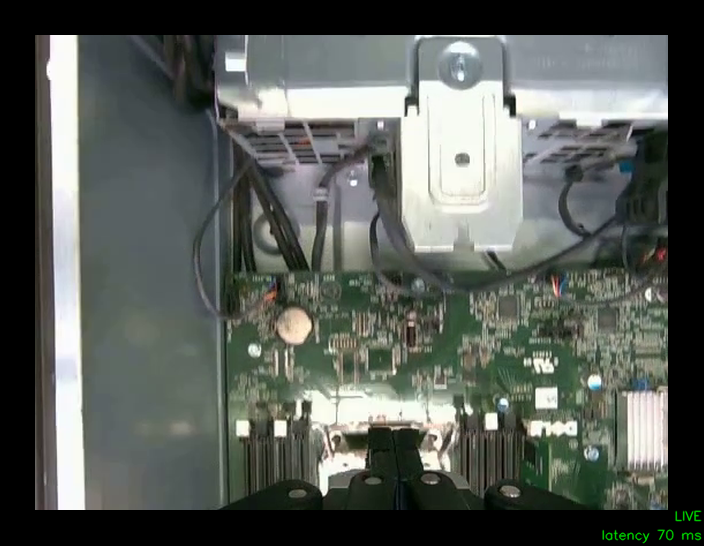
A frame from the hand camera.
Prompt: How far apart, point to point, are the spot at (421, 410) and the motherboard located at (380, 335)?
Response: 5.0 cm

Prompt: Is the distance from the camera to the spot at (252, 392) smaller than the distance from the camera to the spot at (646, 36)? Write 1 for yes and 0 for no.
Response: 0

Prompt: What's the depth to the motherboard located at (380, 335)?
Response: 26.3 cm

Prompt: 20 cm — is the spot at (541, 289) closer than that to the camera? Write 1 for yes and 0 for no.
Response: 0

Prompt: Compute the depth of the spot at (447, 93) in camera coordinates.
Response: 17.8 cm

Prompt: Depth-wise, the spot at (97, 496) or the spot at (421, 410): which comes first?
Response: the spot at (97, 496)

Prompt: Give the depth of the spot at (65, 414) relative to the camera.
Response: 11.7 cm

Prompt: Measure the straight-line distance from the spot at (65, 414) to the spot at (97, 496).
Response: 3.7 cm

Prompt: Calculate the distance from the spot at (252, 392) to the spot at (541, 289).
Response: 17.7 cm

